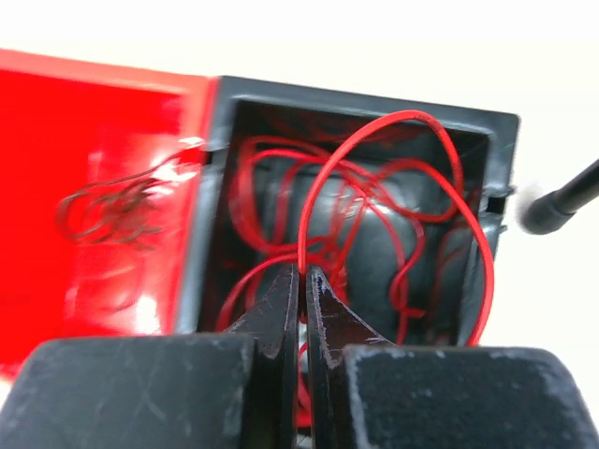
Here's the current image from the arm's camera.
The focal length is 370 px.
> Does the gap between the lens and the spot at x=229, y=133 exceed 34 centimeters? Write 1 for yes and 0 for no.
0
> So how far away from us is the spot at x=395, y=241 in this picture? I need it in centimetres. Leave out the unit.
21.2
> does the camera sit more than 8 centimeters from the spot at x=244, y=284
Write 1 for yes and 0 for no.
1
> In this photo, does the spot at x=535, y=104 lie less than 9 centimeters from the point the shot was taken from? Write 1 for yes and 0 for no.
0
> Tell me the distance between the camera and the spot at x=384, y=24. I need it in centimetres. Leave out the unit.
21.7
